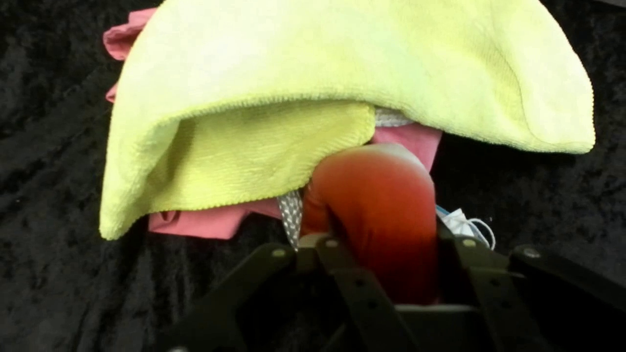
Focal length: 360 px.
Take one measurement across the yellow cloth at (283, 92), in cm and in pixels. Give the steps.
Actual size ≈ 26.3 cm
Edge pixels: (110, 124), (566, 41)
Size in pixels = sqrt((566 - 110)^2 + (124 - 41)^2) = 463 px
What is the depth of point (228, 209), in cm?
20.3
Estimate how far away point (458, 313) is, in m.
0.094
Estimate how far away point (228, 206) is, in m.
0.203
